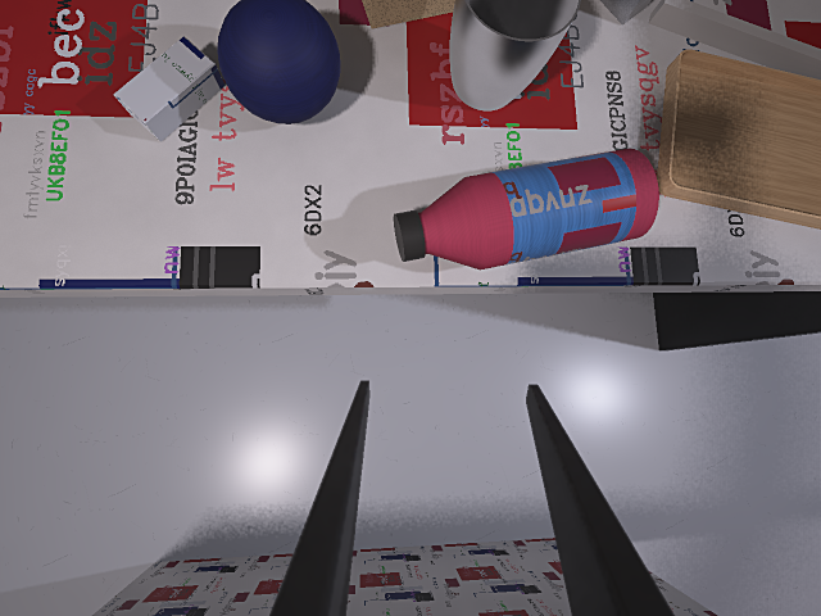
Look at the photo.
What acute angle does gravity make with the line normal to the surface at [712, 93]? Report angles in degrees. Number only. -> 0
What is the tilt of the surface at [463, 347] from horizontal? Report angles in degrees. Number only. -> 0
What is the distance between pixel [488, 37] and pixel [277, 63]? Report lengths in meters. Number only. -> 0.118
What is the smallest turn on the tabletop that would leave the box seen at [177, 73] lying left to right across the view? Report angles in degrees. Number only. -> 48
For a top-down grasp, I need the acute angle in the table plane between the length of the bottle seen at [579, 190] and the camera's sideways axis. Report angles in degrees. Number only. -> 13
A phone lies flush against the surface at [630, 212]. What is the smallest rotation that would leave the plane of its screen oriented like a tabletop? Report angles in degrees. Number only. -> 38
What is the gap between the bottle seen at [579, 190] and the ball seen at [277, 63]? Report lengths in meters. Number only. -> 0.083
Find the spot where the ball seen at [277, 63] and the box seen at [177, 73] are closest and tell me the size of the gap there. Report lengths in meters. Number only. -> 0.009
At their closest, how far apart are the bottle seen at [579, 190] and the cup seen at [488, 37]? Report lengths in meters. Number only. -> 0.053
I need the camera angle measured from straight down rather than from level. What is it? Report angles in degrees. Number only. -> 11
